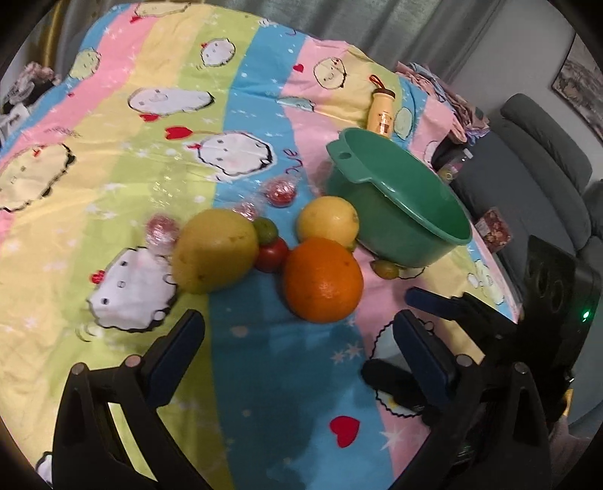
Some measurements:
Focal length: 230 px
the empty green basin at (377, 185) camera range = 18.4 cm
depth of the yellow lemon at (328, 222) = 18.9 cm
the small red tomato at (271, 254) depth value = 17.7 cm
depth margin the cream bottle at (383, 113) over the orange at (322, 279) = 34.9 cm
